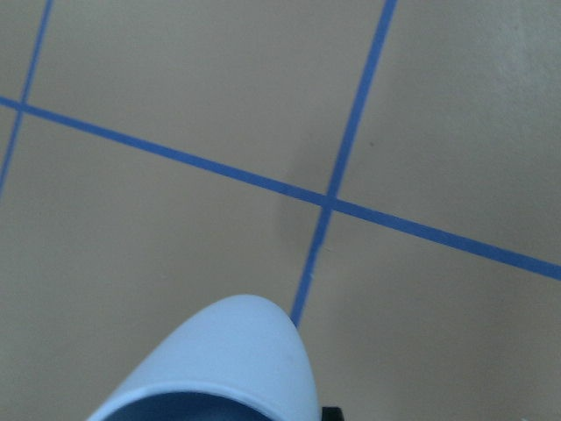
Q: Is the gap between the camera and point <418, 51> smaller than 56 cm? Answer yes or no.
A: yes
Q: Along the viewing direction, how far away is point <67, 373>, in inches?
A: I'd say 17.2 in.
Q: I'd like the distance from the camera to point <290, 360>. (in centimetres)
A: It's 14.0 cm away.
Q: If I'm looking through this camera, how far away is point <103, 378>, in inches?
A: Looks like 16.5 in.
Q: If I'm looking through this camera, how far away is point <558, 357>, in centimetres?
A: Depth: 28.6 cm.
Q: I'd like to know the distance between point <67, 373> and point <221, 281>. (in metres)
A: Around 0.212 m.
